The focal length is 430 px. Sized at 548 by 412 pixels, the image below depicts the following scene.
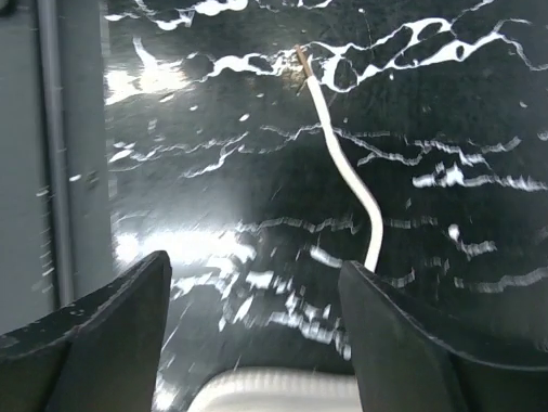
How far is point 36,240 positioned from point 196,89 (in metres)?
0.135

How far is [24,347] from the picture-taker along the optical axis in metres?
0.071

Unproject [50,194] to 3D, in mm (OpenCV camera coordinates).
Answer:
(-137, -7, 253)

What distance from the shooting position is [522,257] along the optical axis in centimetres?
23.5

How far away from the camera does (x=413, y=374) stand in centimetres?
7.8

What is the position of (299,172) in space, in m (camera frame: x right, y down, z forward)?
(0.014, -0.019, 0.241)

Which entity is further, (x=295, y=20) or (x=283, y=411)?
(x=295, y=20)

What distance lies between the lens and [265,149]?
24.2 centimetres

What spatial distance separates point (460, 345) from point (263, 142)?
0.180 metres

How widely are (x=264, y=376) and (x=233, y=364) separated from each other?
0.071ft

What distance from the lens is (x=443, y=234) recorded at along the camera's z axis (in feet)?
0.779

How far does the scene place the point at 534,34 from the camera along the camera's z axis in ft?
0.748

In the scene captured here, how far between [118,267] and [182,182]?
0.065 m

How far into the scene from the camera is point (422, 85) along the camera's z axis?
23.4 cm

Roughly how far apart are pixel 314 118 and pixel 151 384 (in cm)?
16.5

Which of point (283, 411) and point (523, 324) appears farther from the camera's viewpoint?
point (523, 324)

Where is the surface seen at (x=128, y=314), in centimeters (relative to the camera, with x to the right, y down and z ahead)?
(-3.5, 2.6, 10.0)

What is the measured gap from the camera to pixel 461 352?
71 millimetres

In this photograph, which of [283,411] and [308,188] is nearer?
[283,411]

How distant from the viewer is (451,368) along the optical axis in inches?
2.52
